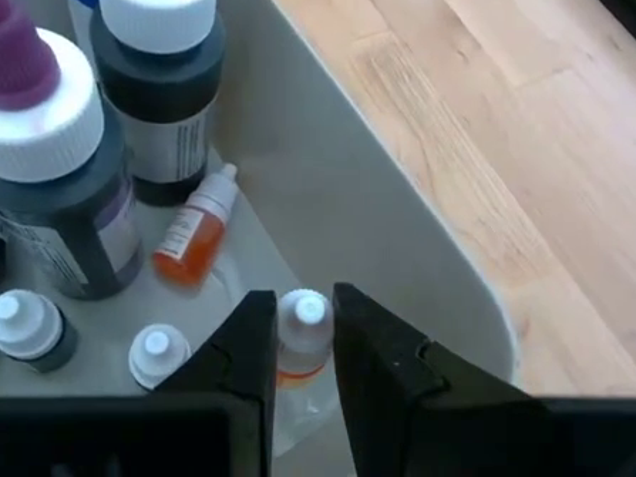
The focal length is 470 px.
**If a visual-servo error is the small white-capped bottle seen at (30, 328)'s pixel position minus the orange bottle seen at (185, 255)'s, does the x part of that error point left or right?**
Left.

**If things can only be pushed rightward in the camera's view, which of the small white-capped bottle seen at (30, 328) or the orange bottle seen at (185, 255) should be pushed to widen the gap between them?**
The orange bottle.

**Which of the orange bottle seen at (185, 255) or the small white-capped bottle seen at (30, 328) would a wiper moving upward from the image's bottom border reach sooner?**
The small white-capped bottle.

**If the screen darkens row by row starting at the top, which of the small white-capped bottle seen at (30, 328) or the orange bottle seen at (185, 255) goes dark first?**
The orange bottle.

